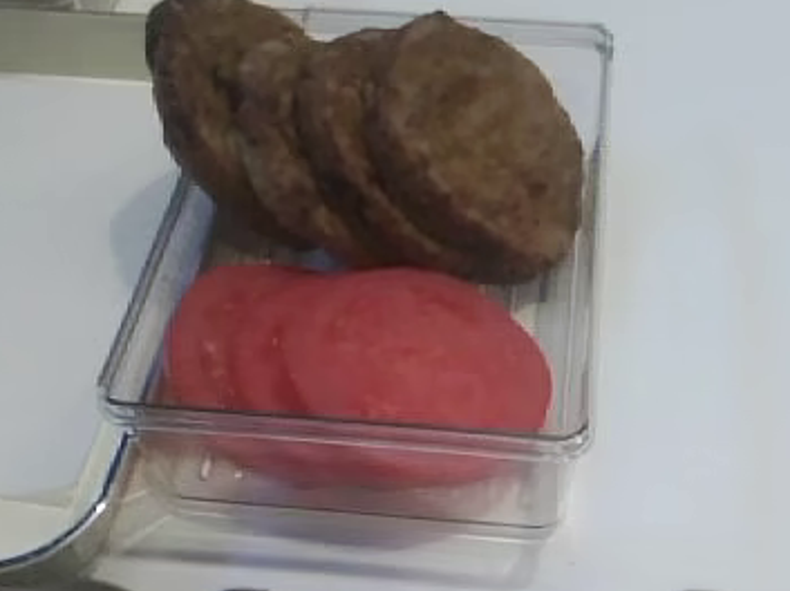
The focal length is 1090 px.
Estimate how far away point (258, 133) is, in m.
0.33
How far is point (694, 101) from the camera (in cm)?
43.6
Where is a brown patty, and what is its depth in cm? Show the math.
Position in the image: (475, 146)
Edge pixels: (377, 82), (579, 205)
Size in the image = sqrt((579 - 377)^2 + (205 - 82)^2) = 237 px
True size: about 7.9 cm
Depth = focal length * true size / size in the image = 1090 * 7.9 / 237 = 36.3 cm
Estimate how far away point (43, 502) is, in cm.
32.0
